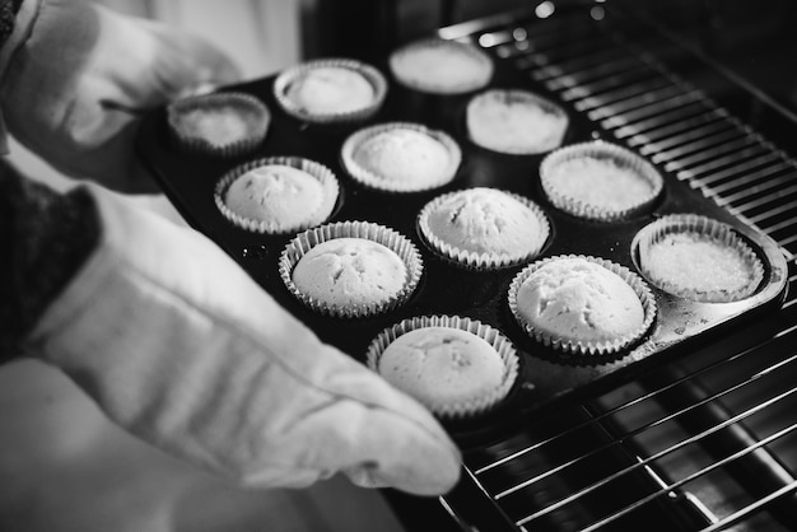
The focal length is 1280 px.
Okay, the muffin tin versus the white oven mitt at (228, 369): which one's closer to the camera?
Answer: the white oven mitt
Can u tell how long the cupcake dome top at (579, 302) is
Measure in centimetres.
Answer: approx. 6.3 centimeters
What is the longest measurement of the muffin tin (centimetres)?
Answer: approx. 34.0 centimeters
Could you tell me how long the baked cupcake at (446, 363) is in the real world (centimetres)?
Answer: approx. 7.0 centimeters
